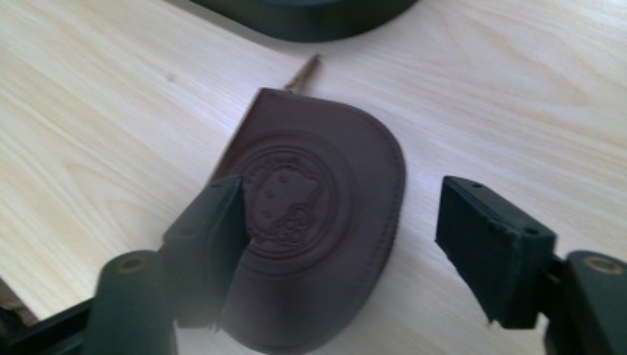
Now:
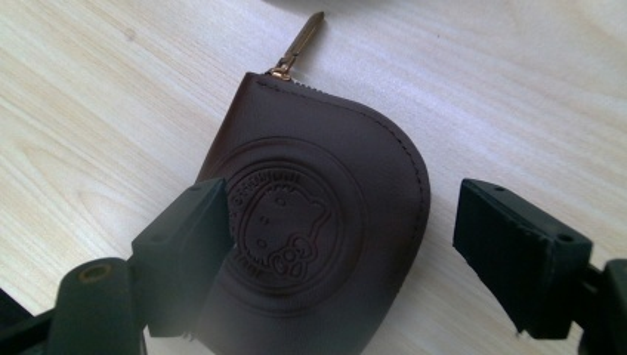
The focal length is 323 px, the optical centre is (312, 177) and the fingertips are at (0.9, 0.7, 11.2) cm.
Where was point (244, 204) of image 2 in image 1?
[253, 183]
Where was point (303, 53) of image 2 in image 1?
[304, 83]
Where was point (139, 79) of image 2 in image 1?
[173, 108]
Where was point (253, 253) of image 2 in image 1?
[258, 223]
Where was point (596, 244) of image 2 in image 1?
[560, 237]
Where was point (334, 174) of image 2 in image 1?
[327, 155]
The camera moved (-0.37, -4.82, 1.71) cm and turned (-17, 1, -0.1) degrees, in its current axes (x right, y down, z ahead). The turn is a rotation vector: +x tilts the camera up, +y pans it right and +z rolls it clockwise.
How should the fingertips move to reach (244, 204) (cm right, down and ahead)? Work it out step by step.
Match in image 1: (253, 183)
Lens distortion: small
Corrected for the turn = (253, 183) rotated by (17, -1, 0.1) degrees = (245, 85)
Parallax in y = 85 − 204 = -119 px
Pixels from centre = 85 − 177 = -92 px
Depth = (focal length × move down − pixels from centre × move ahead) / parallax = (323 × (-4.82) − (-92) × 1.71) / (-119) = (-1556.86 − (-157.32)) / (-119) = -1399.54 / (-119) = 11.8 cm
Right of the camera = (x − centre x) × depth / focal length = (244 − 312) × 11.8 / 323 = -2.5 cm
Down from the camera = (y − centre y) × depth / focal length = (204 − 177) × 11.8 / 323 = 1.0 cm
From the fingertips = (right, down, depth) − fingertips = (-2.5, 1.0, 11.8) − (0.9, 0.7, 11.2) = (-3.4, 0.3, 0.6) cm
Between the fingers? maybe
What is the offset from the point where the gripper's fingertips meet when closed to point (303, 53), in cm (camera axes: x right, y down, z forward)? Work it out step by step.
Match in image 1: (304, 83)
Lens distortion: small
Corrected for the turn = (304, 83) rotated by (17, -1, 0.1) degrees = (297, -35)
Parallax in y = -35 − 53 = -88 px
Pixels from centre = -35 − 177 = -212 px
Depth = (focal length × move down − pixels from centre × move ahead) / parallax = (323 × (-4.82) − (-212) × 1.71) / (-88) = (-1556.86 − (-362.52)) / (-88) = -1194.34 / (-88) = 13.6 cm
Right of the camera = (x − centre x) × depth / focal length = (303 − 312) × 13.6 / 323 = -0.4 cm
Down from the camera = (y − centre y) × depth / focal length = (53 − 177) × 13.6 / 323 = -5.2 cm
From the fingertips = (right, down, depth) − fingertips = (-0.4, -5.2, 13.6) − (0.9, 0.7, 11.2) = (-1.3, -5.9, 2.4) cm
Between the fingers? no
